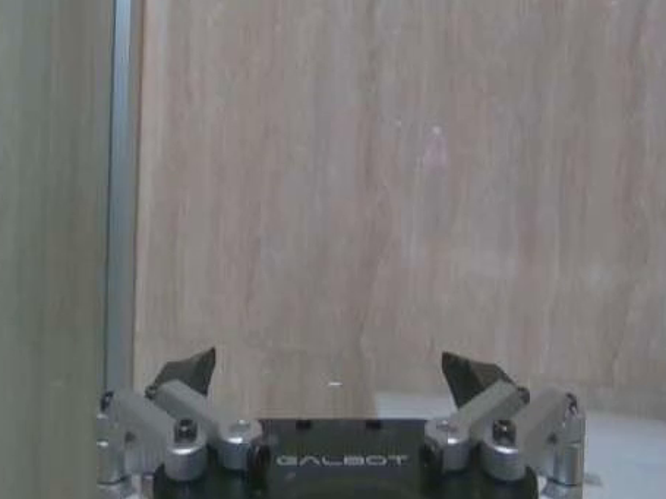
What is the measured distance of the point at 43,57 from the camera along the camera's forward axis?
2.245ft

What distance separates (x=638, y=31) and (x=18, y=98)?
949mm

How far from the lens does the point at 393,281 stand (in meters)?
0.761

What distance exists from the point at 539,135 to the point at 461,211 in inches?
5.80

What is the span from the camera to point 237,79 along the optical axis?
29.44 inches

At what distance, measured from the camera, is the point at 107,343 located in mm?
758

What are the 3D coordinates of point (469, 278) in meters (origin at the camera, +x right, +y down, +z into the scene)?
(0.212, 0.034, 0.763)

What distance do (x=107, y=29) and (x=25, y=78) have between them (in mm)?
137

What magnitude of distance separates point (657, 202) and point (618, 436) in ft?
0.987

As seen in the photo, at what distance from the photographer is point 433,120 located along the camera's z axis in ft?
2.427

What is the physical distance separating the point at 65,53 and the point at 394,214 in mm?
530

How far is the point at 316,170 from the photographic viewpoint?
748mm

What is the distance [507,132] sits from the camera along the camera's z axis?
74.3 centimetres

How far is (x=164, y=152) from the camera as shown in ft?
2.512

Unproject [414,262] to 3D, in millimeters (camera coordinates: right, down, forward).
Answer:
(127, 15, 759)

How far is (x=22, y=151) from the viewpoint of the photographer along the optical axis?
69.3 cm

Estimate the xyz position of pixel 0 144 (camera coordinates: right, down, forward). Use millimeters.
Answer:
(-504, -120, 694)

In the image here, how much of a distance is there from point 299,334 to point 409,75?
350 millimetres
